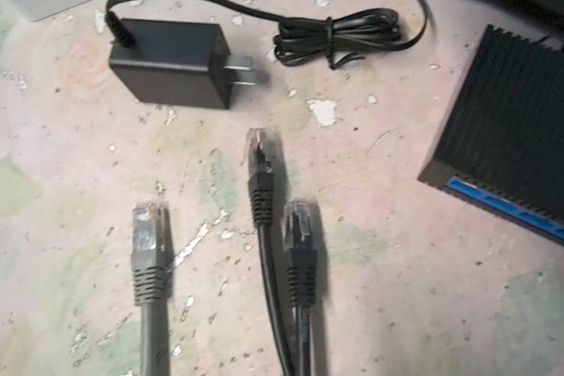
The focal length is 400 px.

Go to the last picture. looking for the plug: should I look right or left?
left
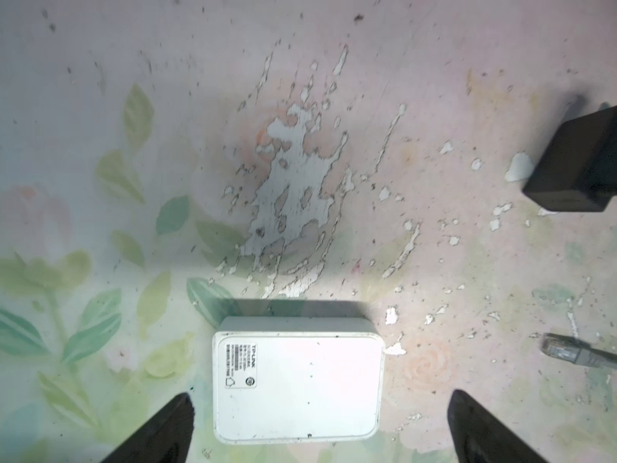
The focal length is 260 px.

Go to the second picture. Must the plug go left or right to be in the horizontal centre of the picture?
left
